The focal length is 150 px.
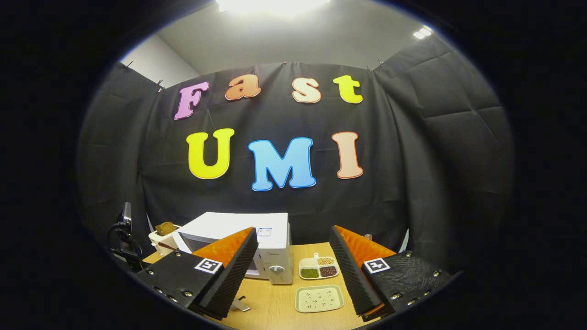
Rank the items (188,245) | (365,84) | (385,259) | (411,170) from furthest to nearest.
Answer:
(365,84), (411,170), (188,245), (385,259)

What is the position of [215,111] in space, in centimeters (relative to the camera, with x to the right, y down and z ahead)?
(-48.4, -39.9, 75.0)

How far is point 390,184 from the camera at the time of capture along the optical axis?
705 mm

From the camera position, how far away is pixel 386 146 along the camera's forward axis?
28.78 inches

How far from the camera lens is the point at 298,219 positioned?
744 millimetres

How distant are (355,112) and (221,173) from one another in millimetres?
886

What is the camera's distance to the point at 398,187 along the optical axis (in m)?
0.68

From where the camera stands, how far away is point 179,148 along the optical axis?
71.2cm

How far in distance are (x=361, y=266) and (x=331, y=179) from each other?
2.334 ft

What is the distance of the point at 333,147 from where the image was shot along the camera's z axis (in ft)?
2.53

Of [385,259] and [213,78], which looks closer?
[385,259]

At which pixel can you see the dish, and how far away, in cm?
(318, 267), 45.9 cm

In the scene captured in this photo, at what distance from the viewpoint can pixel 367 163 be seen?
767 millimetres

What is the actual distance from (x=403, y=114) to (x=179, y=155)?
4.566ft

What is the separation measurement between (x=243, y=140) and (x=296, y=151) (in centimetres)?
30.0

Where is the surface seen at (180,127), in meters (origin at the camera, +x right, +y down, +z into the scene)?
(-0.748, -0.304, 0.711)

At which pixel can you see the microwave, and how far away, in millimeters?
(270,248), 339 millimeters

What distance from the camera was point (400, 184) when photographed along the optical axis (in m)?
0.67

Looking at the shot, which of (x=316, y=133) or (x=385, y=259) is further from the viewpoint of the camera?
(x=316, y=133)
